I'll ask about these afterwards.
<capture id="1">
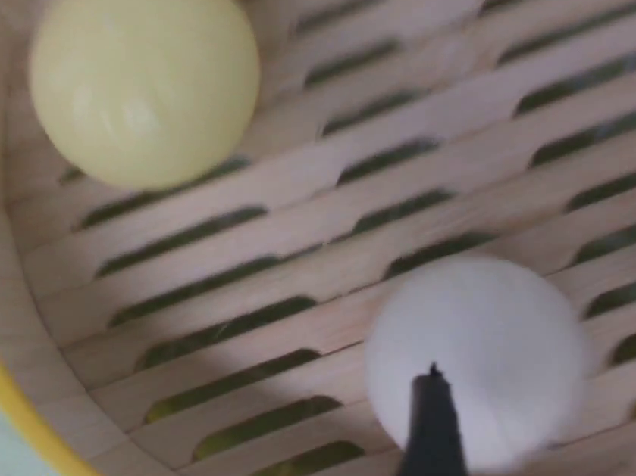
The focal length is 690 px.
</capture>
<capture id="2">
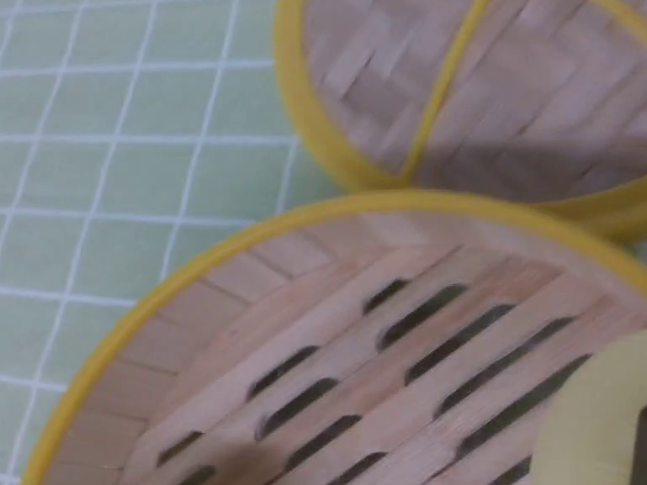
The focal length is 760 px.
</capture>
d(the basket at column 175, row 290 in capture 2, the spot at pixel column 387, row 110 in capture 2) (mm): 111
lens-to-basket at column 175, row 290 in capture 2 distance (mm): 246
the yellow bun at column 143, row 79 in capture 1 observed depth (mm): 170
